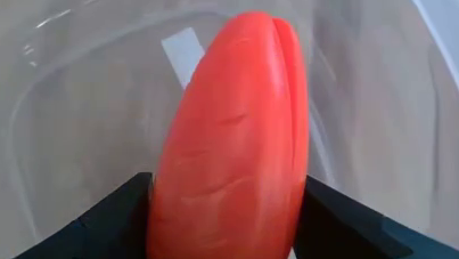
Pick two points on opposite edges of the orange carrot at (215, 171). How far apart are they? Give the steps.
Physical size ≈ 3.4 cm
Edges: (161, 163), (303, 186)
Size in the image = √((303 - 161)² + (186 - 163)²) = 144 px
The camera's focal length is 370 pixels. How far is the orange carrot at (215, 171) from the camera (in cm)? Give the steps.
Distance = focal length × physical size / size in the image = 370 × 3.4 / 144 = 8.7 cm
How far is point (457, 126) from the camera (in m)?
0.124
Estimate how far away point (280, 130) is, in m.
0.083
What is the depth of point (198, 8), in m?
0.131
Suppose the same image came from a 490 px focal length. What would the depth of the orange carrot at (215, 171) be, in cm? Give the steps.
Distance = focal length × physical size / size in the image = 490 × 3.4 / 144 = 11.6 cm
